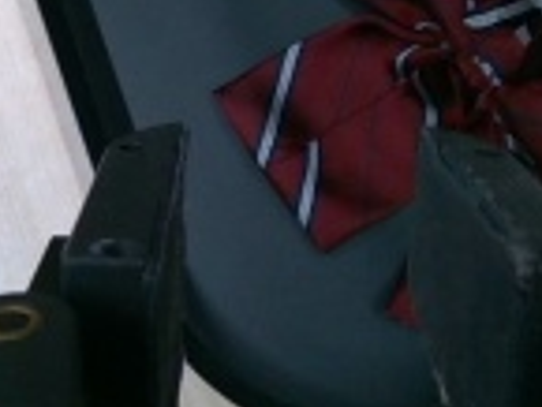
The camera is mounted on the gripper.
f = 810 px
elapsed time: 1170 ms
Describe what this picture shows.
A dark red bow tie with white and navy stripes lies on a dark grey surface between two black gripper jaws.

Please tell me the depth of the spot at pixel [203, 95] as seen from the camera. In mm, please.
266 millimeters

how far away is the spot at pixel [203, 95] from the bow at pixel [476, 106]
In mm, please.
87 millimeters

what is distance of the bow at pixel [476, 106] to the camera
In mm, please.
233 millimeters

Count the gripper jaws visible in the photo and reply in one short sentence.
There are two gripper jaws visible.

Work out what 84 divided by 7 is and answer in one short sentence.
84 divided by 7 is 12.

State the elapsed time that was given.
1170 ms

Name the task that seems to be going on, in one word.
Grasping

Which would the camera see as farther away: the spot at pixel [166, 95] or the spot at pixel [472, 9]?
the spot at pixel [166, 95]

